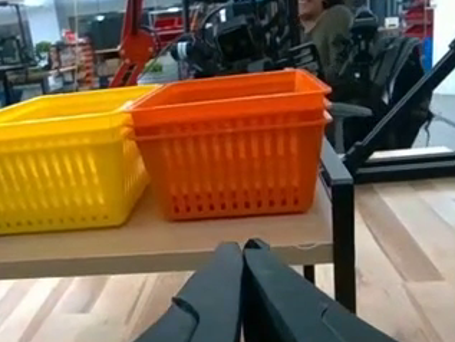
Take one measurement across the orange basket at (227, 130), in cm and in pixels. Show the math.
True span ≈ 10.4 cm
Opposite edges: (142, 155), (322, 138)
Apparent span = √((322 - 142)² + (155 - 138)²) = 181 px
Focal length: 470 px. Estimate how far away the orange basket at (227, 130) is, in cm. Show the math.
Distance from the camera = focal length · true span / apparent span = 470 · 10.4 / 181 = 27.0 cm
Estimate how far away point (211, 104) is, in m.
0.257
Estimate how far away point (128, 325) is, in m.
0.453
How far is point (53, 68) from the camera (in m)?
4.613
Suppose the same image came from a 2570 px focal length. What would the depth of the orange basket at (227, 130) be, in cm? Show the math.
Distance from the camera = focal length · true span / apparent span = 2570 · 10.4 / 181 = 147.7 cm
